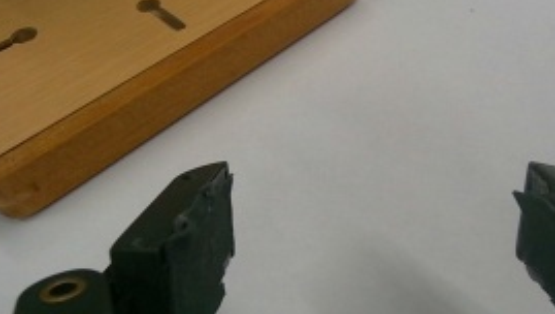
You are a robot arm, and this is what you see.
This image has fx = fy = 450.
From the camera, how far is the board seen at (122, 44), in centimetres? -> 17.6 cm.
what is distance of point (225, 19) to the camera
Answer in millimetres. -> 179 mm.
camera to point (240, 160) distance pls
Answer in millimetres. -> 166 mm.
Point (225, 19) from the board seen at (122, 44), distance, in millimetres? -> 39 mm.
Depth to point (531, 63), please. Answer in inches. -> 7.0 in.
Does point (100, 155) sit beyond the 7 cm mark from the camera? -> Yes.
